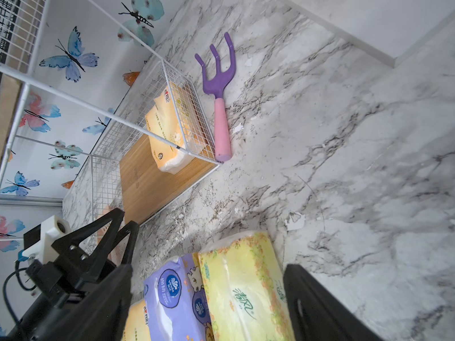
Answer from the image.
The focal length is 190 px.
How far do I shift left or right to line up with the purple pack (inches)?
1.2 in left.
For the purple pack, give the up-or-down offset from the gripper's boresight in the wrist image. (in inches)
7.2 in down.
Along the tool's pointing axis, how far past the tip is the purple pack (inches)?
Roughly 3.0 in.
